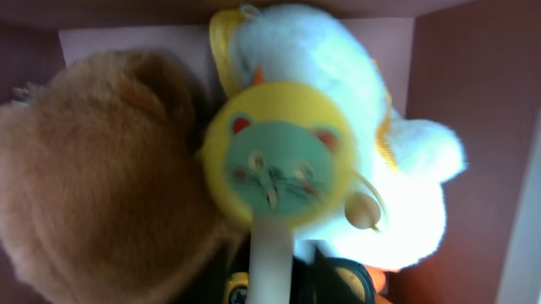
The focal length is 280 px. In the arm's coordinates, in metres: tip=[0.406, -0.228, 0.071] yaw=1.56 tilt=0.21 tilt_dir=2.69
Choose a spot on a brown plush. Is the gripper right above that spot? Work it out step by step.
Brown plush: at (115, 228)
Going straight down, the gripper lands at: (268, 249)
Error right in the image ≈ -0.049 m
Error up in the image ≈ 0.010 m
Image right, in the arm's axes = (cos(yaw), sin(yaw)) = (cos(1.56), sin(1.56)) = (0.011, 1.000)
Image up, in the arm's axes = (-sin(yaw), cos(yaw)) = (-1.000, 0.011)
Move = error right * image right + error up * image up = -0.049 * (0.011, 1.000) + 0.010 * (-1.000, 0.011) = (-0.011, -0.049) m
New position = tip + move = (0.406, -0.228) + (-0.011, -0.049) = (0.395, -0.277) m
Length of the move = sqrt((-0.011)^2 + (-0.049)^2) = 0.050 m
Lined up (within 0.02 m)? 0.050 >= 0.02, so no
